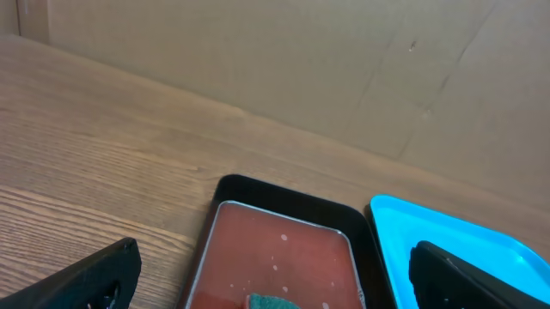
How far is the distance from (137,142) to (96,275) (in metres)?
0.358

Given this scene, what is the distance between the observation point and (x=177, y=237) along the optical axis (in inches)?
11.14

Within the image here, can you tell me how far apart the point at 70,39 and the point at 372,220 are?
2.212 ft

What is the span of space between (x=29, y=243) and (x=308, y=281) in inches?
9.90

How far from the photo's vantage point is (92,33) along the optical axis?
1.832 feet

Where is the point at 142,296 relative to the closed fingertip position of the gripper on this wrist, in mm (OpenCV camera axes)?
(-108, 82, 130)

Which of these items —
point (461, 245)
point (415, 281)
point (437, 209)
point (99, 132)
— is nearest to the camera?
point (415, 281)

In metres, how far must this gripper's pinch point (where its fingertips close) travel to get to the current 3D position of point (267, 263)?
0.208

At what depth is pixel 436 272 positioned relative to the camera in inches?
3.20

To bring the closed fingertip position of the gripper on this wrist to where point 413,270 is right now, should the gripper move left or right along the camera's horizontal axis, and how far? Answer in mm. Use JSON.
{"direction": "right", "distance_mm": 48}

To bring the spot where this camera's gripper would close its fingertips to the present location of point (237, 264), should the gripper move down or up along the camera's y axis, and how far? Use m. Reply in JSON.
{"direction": "down", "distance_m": 0.075}

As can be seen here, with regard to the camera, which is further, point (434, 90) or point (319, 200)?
point (434, 90)

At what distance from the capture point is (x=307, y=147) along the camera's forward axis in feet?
1.820

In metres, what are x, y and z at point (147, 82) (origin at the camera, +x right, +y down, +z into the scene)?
(-0.264, -0.148, 0.569)

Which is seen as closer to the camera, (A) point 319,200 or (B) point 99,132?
(A) point 319,200

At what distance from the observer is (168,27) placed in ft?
1.792

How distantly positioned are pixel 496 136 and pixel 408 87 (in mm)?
237

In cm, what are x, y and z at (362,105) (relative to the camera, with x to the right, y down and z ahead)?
(18.4, -10.7, 59.7)

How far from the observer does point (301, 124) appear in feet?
2.051

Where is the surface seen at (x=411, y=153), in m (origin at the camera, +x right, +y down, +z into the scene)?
(0.312, -0.004, 0.643)

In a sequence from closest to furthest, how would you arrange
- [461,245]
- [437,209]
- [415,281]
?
[415,281]
[461,245]
[437,209]

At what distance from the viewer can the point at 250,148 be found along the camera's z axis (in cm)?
48.1

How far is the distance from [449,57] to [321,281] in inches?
19.87

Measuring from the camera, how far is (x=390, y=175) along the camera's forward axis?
1.868ft

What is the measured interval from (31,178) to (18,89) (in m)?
0.215

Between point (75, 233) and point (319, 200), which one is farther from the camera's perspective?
point (319, 200)

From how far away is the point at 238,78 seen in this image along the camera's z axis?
1.922ft
